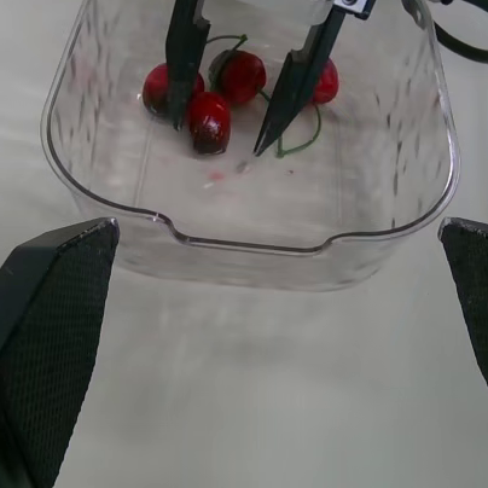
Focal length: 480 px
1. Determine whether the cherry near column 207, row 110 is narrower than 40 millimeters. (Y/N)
Y
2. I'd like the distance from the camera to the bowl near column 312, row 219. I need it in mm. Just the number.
241
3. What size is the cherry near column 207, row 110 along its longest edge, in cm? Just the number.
3.1
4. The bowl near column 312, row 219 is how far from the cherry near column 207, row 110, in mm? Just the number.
76
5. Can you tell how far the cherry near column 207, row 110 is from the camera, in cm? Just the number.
23.4
